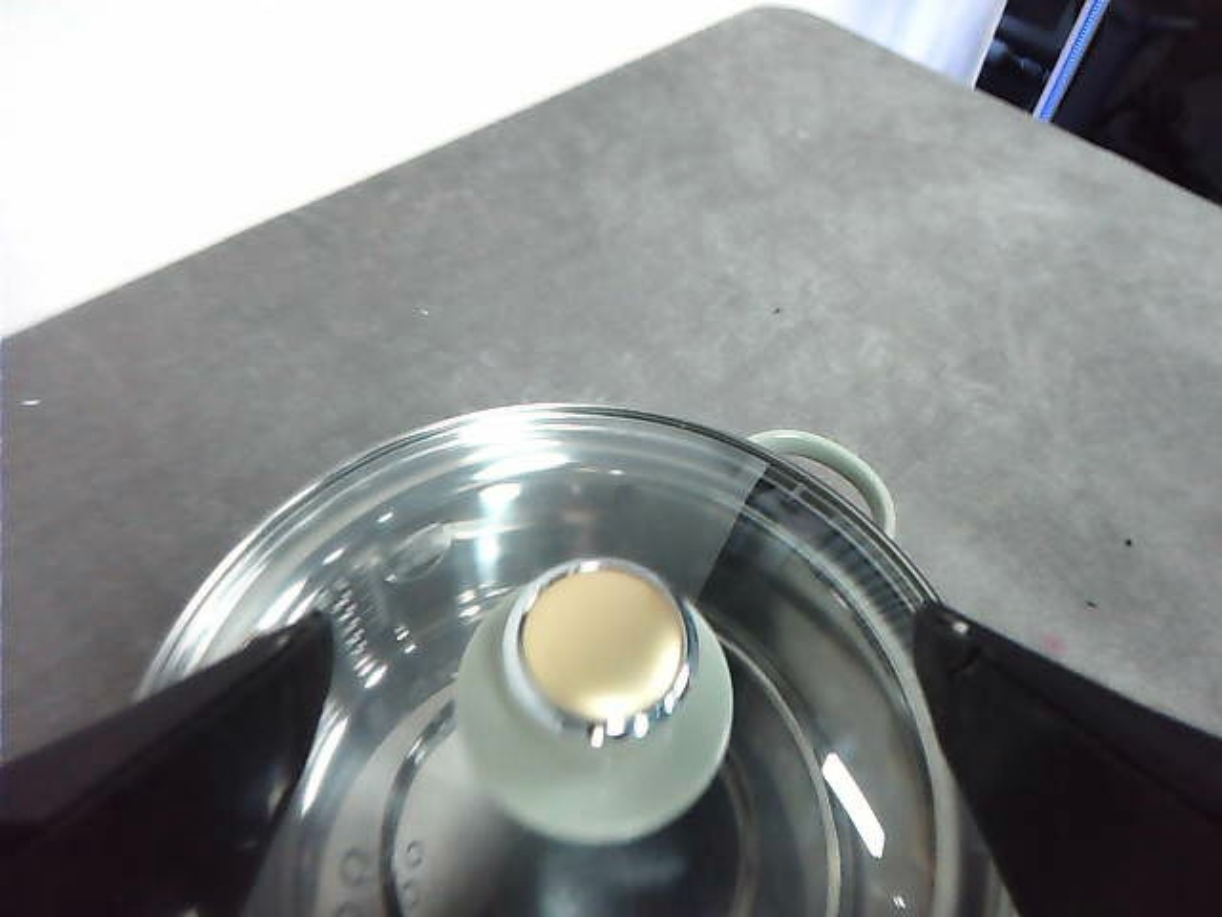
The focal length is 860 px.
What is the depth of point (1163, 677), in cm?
42.2
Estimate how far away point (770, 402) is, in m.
0.51
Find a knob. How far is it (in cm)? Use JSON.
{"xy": [598, 692], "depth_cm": 19.7}
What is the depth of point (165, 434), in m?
0.46
